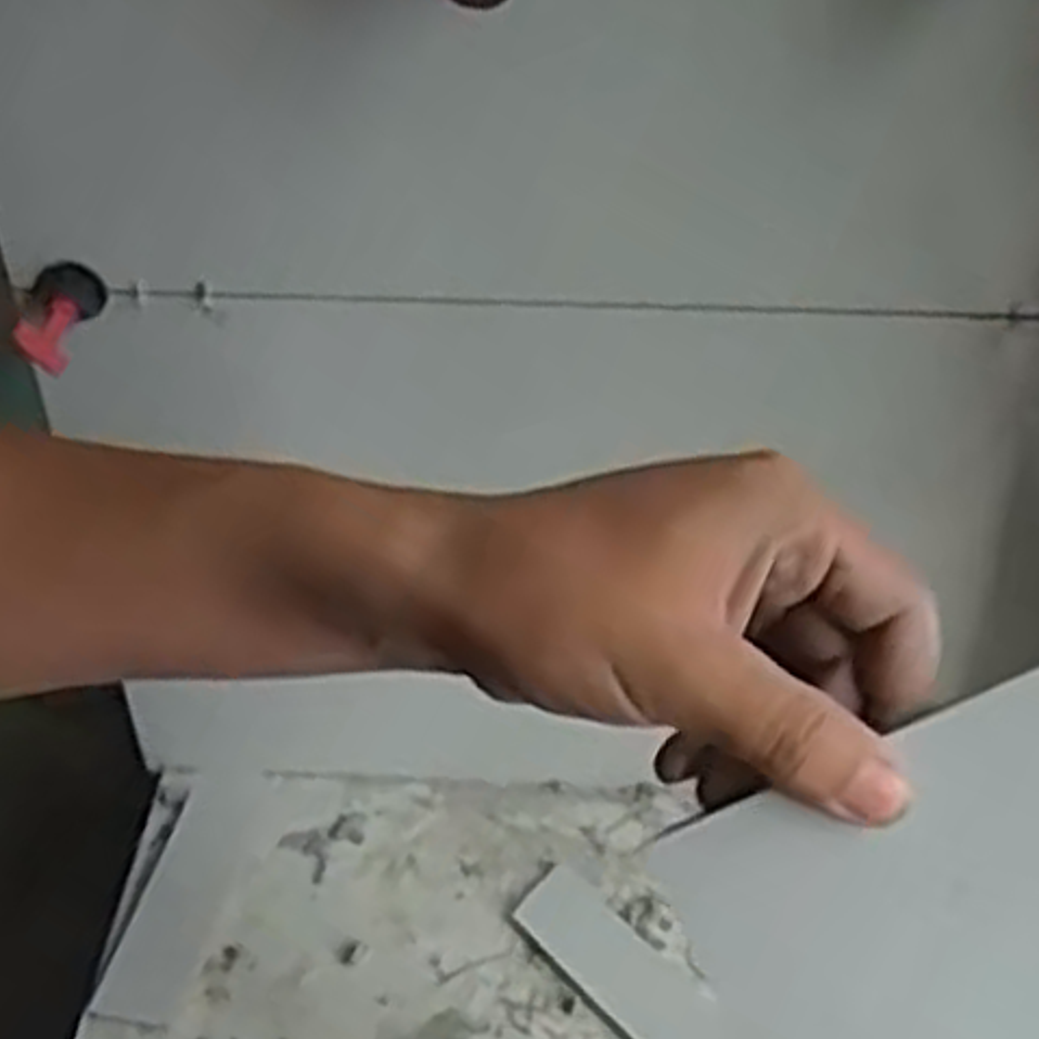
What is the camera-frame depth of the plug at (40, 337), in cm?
67.7
